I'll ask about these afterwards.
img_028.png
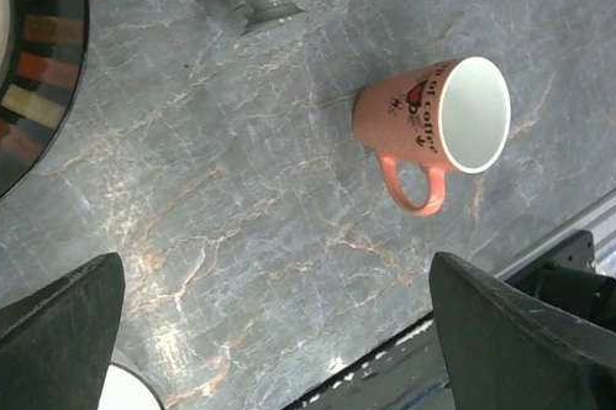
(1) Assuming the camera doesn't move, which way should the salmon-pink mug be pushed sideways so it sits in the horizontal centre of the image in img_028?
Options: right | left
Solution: left
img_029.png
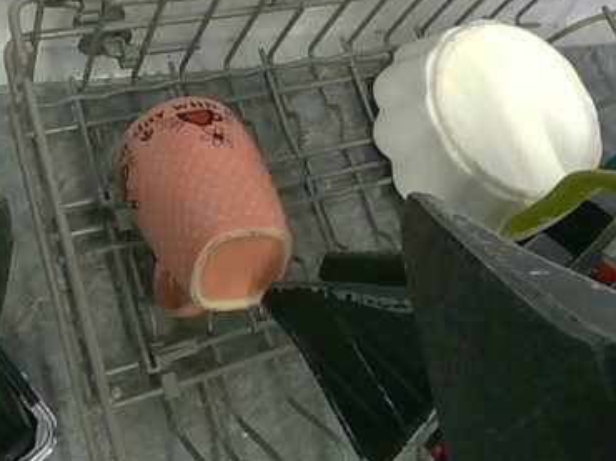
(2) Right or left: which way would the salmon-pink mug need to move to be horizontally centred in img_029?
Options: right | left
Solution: right
